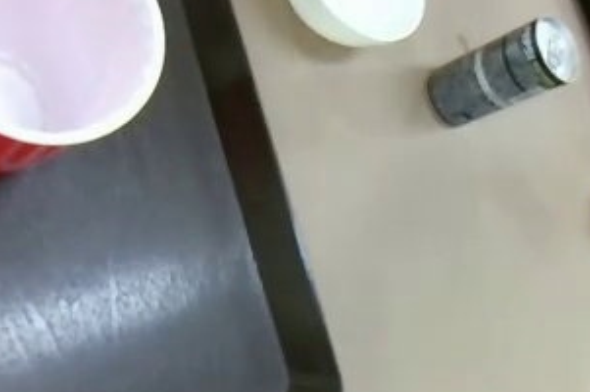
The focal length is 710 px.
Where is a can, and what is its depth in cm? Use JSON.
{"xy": [532, 59], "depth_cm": 49.2}
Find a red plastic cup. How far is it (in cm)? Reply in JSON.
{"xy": [40, 14], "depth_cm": 30.5}
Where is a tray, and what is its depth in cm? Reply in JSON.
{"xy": [14, 347], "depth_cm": 33.6}
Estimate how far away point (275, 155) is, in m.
0.427
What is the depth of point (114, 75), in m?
0.294
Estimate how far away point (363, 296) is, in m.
0.495
